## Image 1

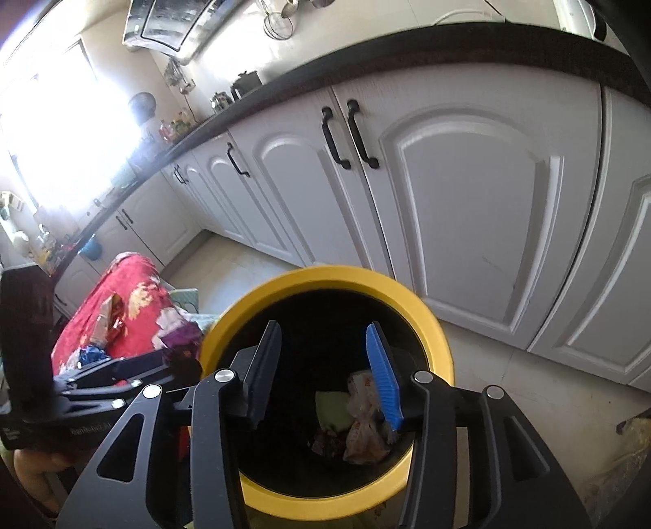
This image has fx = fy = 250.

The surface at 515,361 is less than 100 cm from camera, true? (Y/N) Y.
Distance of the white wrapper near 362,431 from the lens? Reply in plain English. Roughly 32.3 cm.
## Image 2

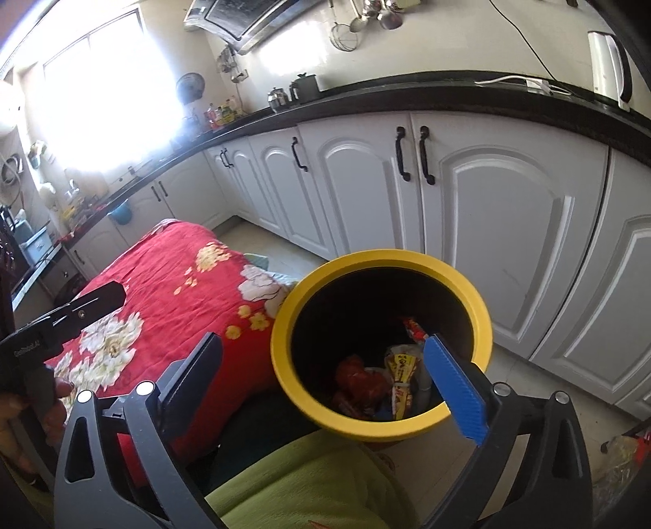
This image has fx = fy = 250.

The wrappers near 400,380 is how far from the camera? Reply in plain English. The camera is 36.6 cm from the wrappers near 400,380.
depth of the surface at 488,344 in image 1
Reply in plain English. Roughly 56.6 cm.
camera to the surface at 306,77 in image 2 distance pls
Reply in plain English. 103.3 cm, roughly.
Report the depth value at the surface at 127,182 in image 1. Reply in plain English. I'd say 154.8 cm.
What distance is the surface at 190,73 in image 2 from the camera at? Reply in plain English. That's 150.3 cm.
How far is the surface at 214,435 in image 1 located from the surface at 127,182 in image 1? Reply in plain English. About 235.3 cm apart.
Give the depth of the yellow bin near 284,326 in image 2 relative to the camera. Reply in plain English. About 31.1 cm.
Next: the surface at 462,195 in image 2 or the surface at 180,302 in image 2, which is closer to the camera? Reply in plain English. The surface at 180,302 in image 2 is closest.
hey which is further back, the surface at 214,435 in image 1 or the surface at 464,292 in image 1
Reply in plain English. the surface at 464,292 in image 1
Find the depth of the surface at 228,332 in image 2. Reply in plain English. 28.0 cm or so.
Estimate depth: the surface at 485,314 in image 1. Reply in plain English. Somewhere near 47.6 cm.
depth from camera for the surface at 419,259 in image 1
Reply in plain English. About 50.4 cm.
